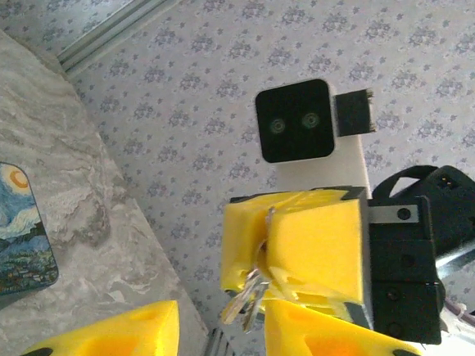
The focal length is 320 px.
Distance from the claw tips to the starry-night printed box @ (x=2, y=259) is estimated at 10 in.
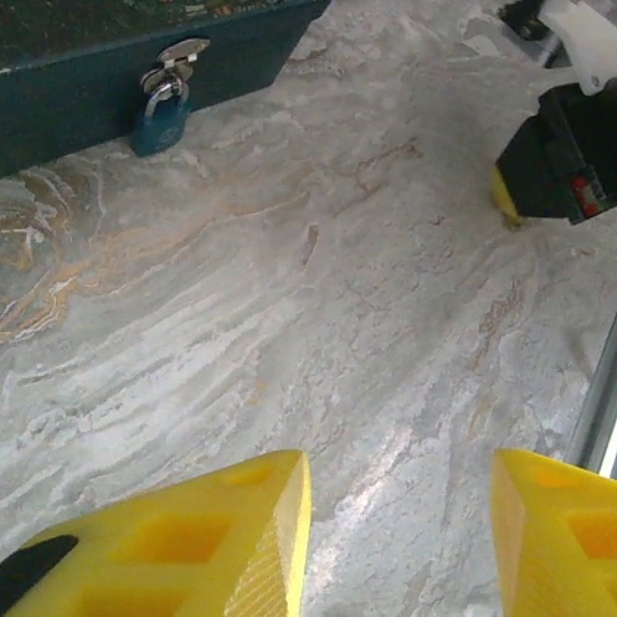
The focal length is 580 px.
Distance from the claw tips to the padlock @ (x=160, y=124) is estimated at 8 in.
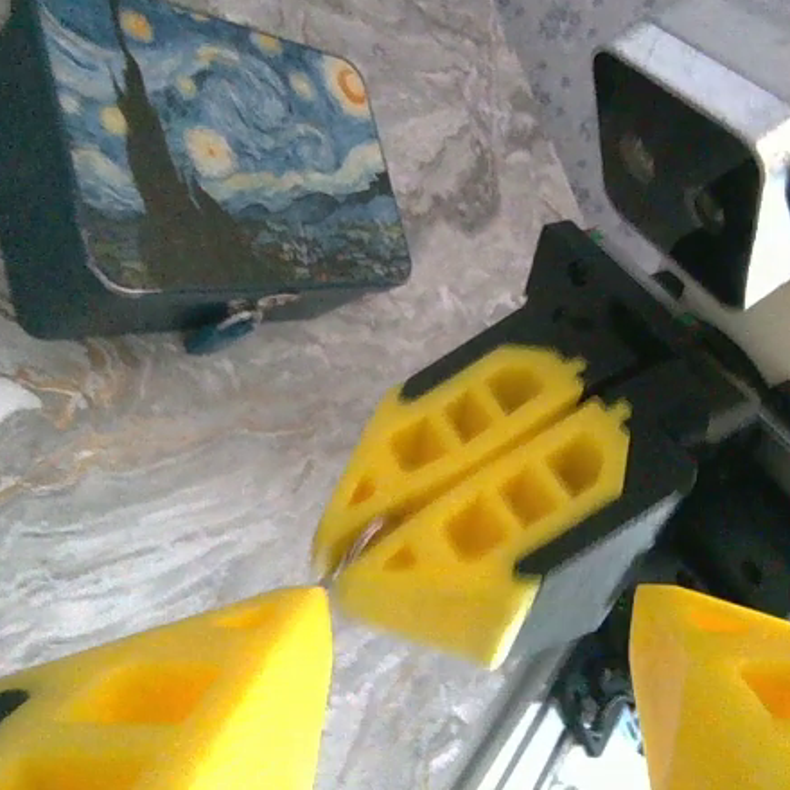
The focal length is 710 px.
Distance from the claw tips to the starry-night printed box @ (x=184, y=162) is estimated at 10 in.
